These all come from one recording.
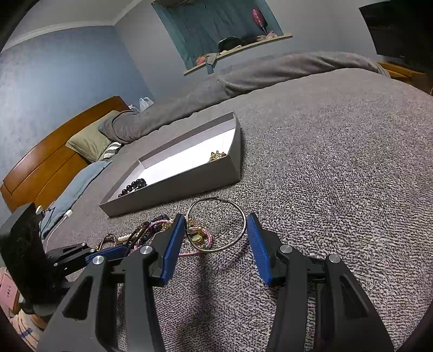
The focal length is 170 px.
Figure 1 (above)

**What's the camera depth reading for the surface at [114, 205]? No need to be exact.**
264 millimeters

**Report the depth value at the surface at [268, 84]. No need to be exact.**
600 millimeters

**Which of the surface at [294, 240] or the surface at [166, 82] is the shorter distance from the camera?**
The surface at [294, 240]

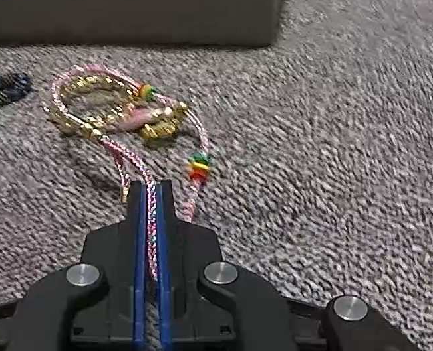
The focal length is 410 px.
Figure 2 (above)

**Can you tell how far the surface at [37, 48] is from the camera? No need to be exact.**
203 millimeters

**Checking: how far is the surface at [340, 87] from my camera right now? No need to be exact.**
164 millimeters

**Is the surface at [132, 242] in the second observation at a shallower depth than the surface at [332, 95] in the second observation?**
Yep

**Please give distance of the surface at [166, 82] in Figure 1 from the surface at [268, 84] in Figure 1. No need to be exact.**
2128 millimeters

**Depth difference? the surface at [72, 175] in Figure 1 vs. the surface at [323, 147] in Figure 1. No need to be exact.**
865 millimeters

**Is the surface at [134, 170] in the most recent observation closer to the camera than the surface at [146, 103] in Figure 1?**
Yep

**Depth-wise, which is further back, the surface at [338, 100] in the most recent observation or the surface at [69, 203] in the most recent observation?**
The surface at [338, 100] in the most recent observation

